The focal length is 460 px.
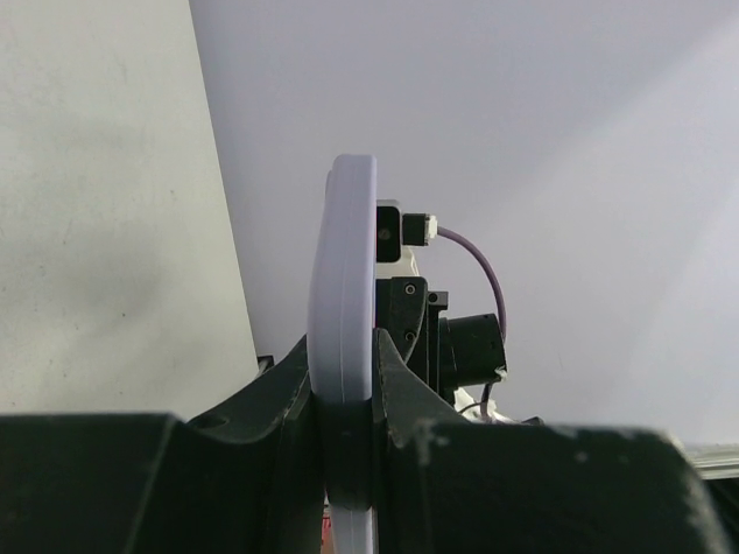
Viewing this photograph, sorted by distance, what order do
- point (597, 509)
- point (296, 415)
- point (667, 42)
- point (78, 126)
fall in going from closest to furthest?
point (597, 509)
point (296, 415)
point (78, 126)
point (667, 42)

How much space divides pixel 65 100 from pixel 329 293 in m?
0.413

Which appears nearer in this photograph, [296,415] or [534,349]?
[296,415]

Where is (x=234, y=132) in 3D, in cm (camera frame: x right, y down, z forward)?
(-22.5, -24.1, 76.3)

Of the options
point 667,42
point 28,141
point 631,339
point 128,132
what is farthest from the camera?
point 631,339

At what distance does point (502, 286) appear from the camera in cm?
82.0

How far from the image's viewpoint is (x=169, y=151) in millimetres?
560

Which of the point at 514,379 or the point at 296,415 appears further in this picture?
the point at 514,379

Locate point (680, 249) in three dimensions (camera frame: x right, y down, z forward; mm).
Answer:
(547, -49, 804)

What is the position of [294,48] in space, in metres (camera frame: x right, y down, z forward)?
(-0.121, -0.366, 0.733)

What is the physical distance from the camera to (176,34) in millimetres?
616

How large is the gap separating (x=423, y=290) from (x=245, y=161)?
1.919 ft

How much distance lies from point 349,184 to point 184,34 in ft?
2.219

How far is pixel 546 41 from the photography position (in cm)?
72.6

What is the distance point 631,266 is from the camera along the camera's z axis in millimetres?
811

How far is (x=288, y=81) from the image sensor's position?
2.441 feet

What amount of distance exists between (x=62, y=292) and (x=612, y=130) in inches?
31.55

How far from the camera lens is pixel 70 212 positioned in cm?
37.1

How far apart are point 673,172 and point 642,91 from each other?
0.145 meters

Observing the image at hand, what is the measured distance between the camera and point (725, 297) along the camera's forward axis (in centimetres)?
82.4

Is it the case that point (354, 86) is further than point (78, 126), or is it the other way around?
point (354, 86)

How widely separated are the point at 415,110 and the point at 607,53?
1.042 feet

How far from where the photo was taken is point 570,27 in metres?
0.721
